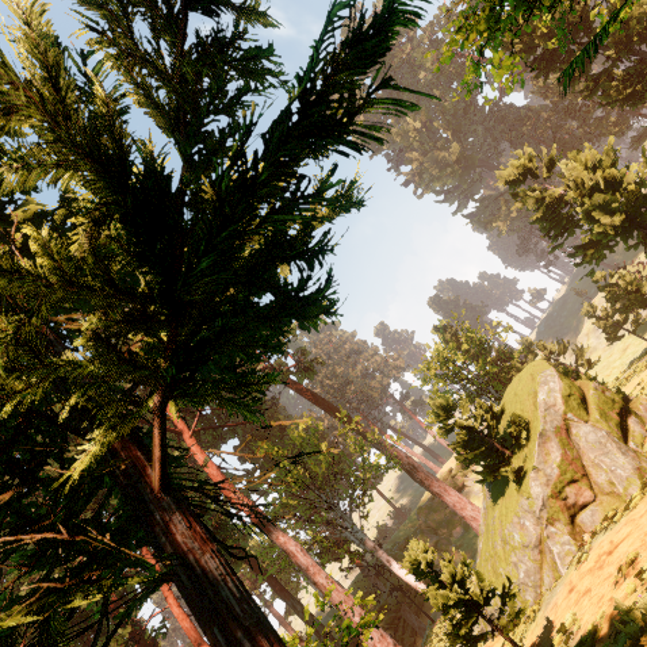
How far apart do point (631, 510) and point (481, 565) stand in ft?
23.1

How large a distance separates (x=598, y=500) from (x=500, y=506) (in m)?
3.58

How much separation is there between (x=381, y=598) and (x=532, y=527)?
101 ft

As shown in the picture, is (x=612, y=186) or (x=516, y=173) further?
(x=516, y=173)

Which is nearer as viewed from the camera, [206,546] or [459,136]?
[206,546]

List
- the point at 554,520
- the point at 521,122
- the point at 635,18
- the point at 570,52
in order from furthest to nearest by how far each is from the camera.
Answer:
the point at 521,122, the point at 570,52, the point at 635,18, the point at 554,520

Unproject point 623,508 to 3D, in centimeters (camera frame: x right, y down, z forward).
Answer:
(798, 491, 1077)

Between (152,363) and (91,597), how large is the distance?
1.26 metres

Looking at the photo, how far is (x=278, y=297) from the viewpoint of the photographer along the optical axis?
3.12m

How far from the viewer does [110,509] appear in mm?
26322

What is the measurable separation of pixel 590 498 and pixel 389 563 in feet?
64.5

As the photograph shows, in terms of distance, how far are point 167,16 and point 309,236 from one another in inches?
53.8

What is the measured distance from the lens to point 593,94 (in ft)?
97.4

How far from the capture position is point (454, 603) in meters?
9.45

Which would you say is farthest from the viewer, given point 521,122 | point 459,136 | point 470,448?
point 459,136

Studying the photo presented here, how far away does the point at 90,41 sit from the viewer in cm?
188

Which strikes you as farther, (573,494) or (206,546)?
(573,494)

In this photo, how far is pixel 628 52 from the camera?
27.5 metres

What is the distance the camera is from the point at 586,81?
100 feet

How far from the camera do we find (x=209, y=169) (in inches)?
101

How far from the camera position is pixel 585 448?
13155 millimetres

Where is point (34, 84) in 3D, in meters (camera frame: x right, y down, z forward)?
(-1.05, -0.88, 1.70)

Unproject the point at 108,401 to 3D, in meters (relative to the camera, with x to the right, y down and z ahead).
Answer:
(-1.26, 0.47, 2.70)
